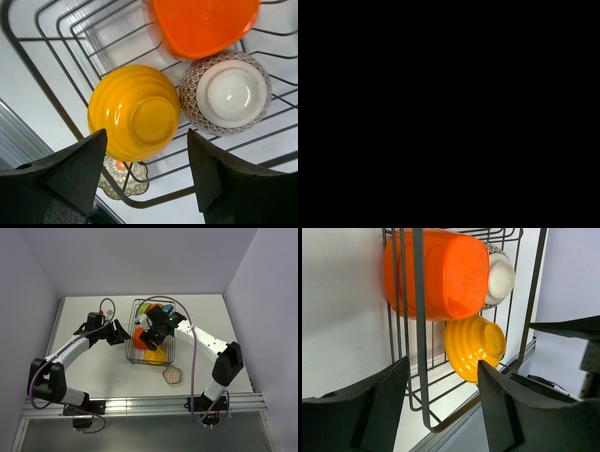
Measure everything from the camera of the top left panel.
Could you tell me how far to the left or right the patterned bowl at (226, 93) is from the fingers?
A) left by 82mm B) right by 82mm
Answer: B
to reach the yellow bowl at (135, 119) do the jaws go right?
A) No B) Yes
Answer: A
